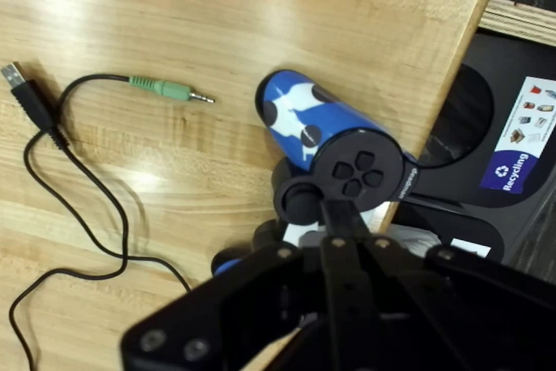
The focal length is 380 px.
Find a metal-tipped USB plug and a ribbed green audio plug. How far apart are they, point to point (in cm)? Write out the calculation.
Metal-tipped USB plug: at (37, 105), depth: about 23.2 cm
Ribbed green audio plug: at (168, 90), depth: about 22.0 cm
Offset in the image plane: about 8.4 cm
Depth offset = 23.2 - 22.0 = 1.2 cm
Distance = sqrt(offset in the image plane^2 + depth offset^2) = sqrt(8.4^2 + 1.2^2) = 8.5 cm
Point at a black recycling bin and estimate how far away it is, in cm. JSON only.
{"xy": [544, 154], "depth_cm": 67.5}
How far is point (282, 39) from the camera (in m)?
0.208
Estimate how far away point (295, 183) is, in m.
0.189
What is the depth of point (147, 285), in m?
0.301
